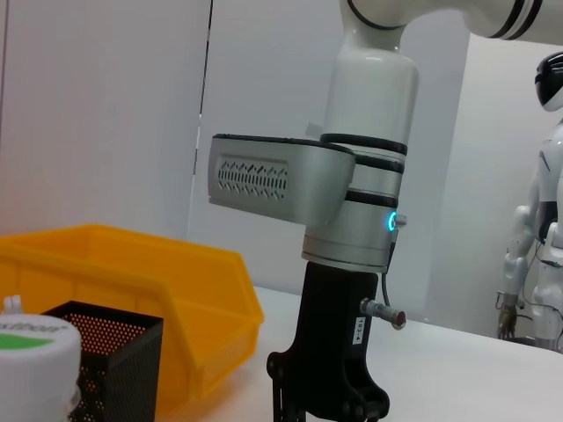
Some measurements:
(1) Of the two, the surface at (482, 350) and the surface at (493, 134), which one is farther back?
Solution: the surface at (493, 134)
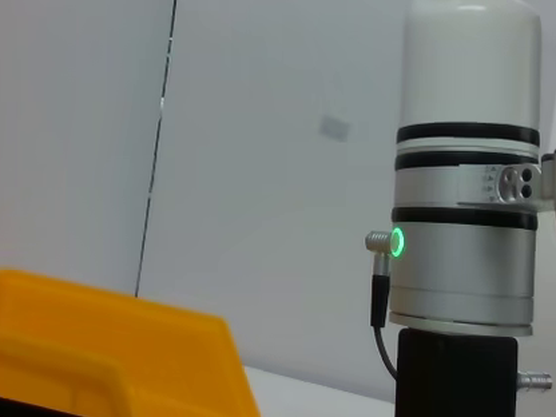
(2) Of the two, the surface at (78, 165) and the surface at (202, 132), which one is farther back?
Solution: the surface at (202, 132)
